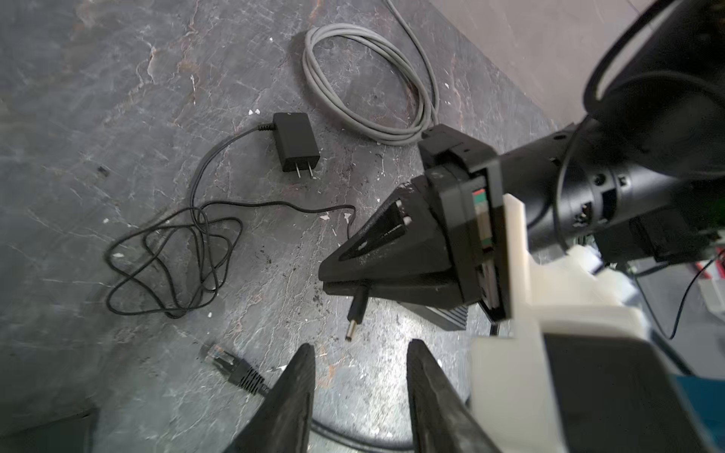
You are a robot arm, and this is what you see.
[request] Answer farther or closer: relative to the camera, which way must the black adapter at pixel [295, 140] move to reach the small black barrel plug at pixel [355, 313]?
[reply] closer
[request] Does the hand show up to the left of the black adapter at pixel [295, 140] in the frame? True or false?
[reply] false
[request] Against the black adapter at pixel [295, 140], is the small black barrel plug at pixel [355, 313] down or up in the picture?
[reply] down
